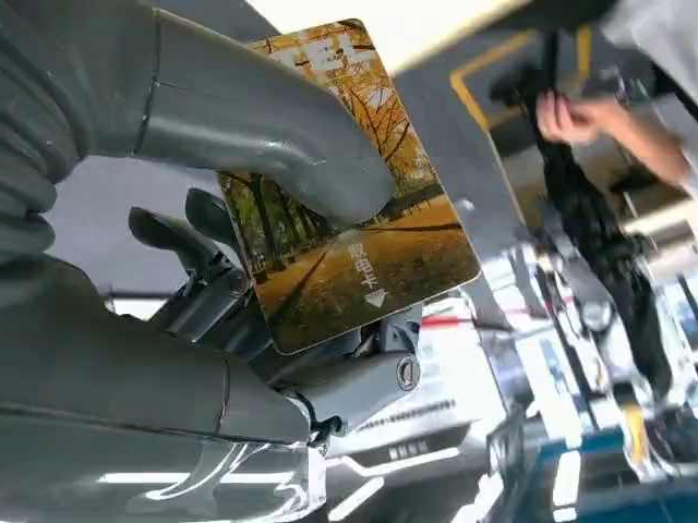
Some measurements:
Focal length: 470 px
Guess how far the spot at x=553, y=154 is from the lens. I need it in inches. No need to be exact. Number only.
78
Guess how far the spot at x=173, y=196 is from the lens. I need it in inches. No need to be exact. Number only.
91
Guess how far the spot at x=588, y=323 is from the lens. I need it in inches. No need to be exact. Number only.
62
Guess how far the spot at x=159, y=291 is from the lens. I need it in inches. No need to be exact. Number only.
144
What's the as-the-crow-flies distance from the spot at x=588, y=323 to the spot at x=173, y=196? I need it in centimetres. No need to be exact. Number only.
190
